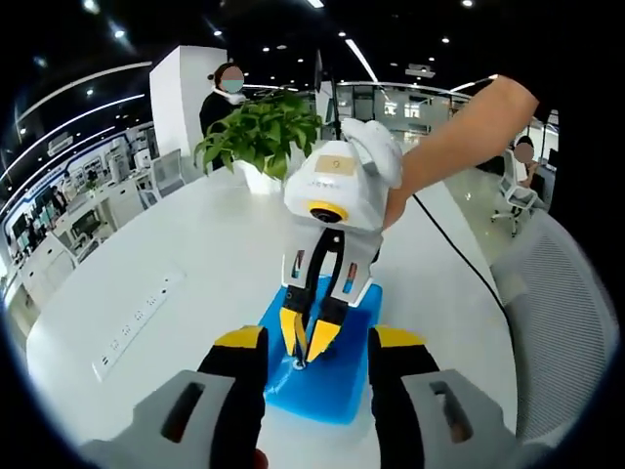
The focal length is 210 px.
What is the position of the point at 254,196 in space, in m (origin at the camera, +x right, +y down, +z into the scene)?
(-0.202, -0.126, 0.648)

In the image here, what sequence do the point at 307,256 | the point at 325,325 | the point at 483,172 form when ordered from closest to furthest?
the point at 325,325, the point at 307,256, the point at 483,172

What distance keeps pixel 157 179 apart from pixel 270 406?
2470 millimetres

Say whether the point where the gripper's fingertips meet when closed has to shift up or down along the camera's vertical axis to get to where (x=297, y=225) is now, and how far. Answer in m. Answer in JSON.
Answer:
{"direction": "up", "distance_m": 0.068}

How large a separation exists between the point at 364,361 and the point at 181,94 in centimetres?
335.5

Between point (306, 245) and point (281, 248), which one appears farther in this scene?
point (281, 248)

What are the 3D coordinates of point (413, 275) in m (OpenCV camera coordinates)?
(0.164, 0.067, 0.316)

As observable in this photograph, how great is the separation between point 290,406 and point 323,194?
209 millimetres

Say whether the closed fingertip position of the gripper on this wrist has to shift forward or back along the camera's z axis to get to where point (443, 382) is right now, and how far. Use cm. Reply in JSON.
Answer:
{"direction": "back", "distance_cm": 6.8}

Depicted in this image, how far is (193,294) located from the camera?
0.999ft

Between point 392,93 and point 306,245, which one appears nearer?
point 306,245

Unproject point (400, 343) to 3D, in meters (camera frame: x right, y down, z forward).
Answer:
(0.042, 0.053, 0.086)

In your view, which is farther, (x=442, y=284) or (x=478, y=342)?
(x=442, y=284)

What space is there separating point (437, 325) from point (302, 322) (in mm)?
191

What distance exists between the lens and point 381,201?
0.466ft

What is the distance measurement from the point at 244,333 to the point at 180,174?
2.61 m

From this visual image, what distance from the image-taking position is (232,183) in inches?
32.00

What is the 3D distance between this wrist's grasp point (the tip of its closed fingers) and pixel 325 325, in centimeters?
5.2

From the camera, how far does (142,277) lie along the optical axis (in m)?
0.34

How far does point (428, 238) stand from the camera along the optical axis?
1.294 feet

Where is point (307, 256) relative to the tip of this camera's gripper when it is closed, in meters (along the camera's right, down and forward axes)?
(-0.012, -0.040, 0.069)

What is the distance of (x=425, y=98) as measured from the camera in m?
4.16

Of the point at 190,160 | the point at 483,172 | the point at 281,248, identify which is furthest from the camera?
the point at 483,172

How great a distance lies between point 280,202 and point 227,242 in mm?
214

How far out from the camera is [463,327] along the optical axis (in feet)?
0.70

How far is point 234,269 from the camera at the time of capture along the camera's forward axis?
1.174 feet

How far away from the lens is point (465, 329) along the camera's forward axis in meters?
0.21
